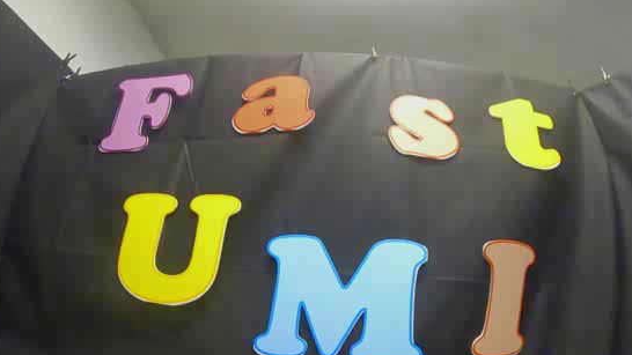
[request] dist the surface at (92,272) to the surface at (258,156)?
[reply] 496 mm
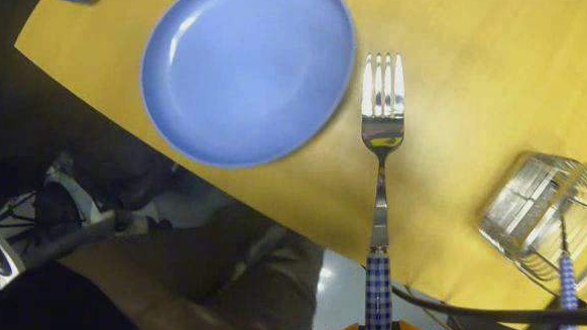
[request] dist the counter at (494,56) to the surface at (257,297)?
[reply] 455 mm
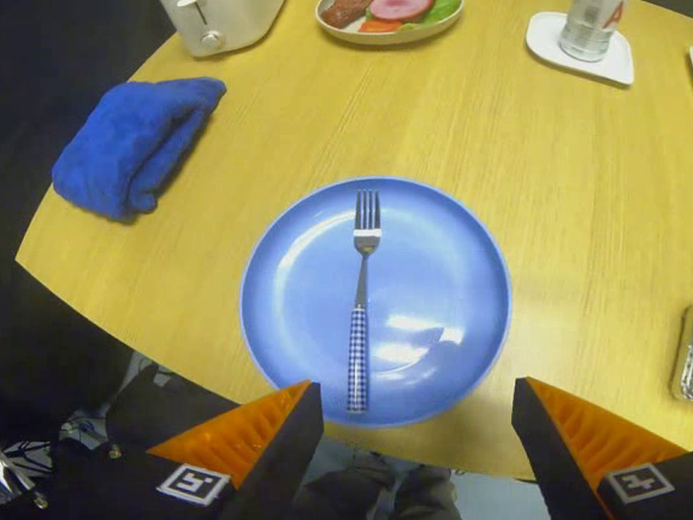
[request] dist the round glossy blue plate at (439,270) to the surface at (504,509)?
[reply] 934 mm
